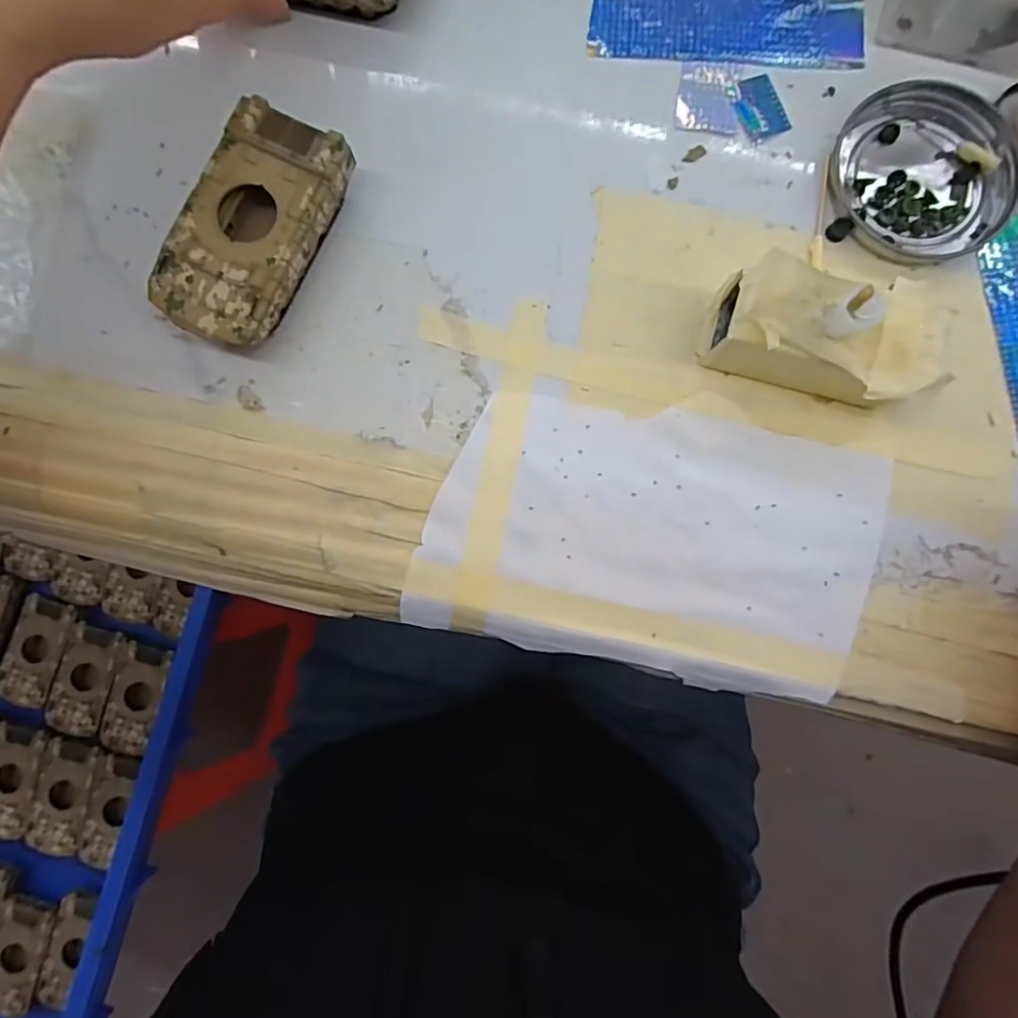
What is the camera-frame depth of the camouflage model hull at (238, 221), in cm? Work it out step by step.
Edges: (303, 122), (191, 334)
True span parallel to the image plane ≈ 10.3 cm
Apparent span = √((303 - 191)² + (334 - 122)²) = 240 px
Focal length ≈ 560 px
Depth = focal length × true span / apparent span = 560 × 10.3 / 240 = 24.0 cm
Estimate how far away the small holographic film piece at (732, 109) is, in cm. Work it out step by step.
Edges: (675, 106), (791, 124)
True span parallel to the image plane ≈ 5.3 cm
Apparent span = √((791 - 675)² + (124 - 106)²) = 117 px
Depth = focal length × true span / apparent span = 560 × 5.3 / 117 = 25.4 cm
